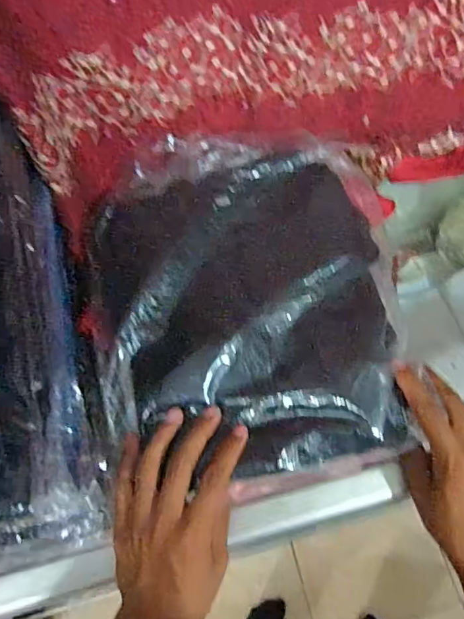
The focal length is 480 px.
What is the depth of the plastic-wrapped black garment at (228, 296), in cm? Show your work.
Edges: (243, 143), (243, 496)
Real size ≈ 31.7 cm
Size in pixels = 496 - 143 = 353 px
Depth = focal length * real size / size in pixels = 480 * 31.7 / 353 = 43.1 cm
